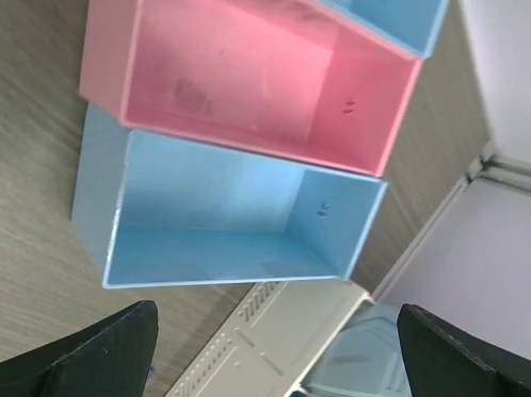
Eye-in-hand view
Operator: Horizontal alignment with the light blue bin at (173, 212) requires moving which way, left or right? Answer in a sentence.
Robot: To line up with the light blue bin at (173, 212), the gripper must shift left.
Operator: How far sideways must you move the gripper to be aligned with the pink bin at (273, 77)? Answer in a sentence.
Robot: Seen from the wrist camera, the pink bin at (273, 77) is offset from the fingertips by 5 mm to the left.
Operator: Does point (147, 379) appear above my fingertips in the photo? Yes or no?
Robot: No.
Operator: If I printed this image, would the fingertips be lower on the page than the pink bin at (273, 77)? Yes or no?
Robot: Yes.
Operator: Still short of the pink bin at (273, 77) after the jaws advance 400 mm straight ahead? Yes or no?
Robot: no
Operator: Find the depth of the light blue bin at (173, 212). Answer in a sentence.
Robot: In this image, the depth of the light blue bin at (173, 212) is roughly 275 mm.
